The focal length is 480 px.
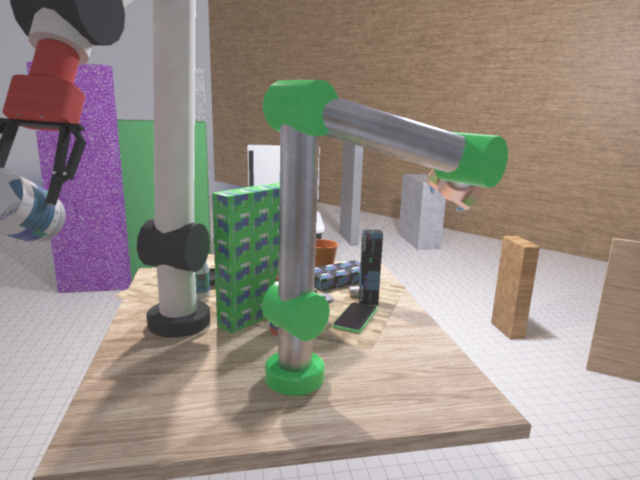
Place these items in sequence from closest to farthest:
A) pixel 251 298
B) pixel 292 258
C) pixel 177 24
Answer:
pixel 292 258, pixel 177 24, pixel 251 298

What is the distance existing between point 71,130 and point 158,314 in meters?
0.495

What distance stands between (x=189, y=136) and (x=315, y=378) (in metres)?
0.533

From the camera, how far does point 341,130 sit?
72.8 centimetres

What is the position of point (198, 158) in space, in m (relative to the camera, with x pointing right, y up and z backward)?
(-0.717, 0.485, -2.826)

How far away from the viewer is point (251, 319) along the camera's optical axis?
107.3cm

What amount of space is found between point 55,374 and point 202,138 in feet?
4.822

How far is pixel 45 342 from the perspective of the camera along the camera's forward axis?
2.225 m

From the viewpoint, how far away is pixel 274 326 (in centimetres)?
102.9

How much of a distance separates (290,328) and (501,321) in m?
1.936

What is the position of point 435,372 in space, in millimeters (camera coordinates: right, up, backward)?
(221, -253, -911)

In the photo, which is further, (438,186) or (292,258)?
(438,186)

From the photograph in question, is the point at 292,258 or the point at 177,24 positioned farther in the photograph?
the point at 177,24

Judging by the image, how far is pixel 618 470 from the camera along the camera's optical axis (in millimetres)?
1540

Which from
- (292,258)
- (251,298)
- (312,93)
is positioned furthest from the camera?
(251,298)

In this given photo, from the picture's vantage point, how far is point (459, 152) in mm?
749

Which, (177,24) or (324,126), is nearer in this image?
(324,126)

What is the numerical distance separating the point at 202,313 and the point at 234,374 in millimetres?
212

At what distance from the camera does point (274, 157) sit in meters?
2.806

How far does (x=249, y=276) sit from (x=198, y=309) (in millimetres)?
144

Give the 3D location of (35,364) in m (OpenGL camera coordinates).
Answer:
(-1.216, -0.532, -2.041)

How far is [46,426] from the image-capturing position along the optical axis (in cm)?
166.8

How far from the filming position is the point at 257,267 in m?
1.053
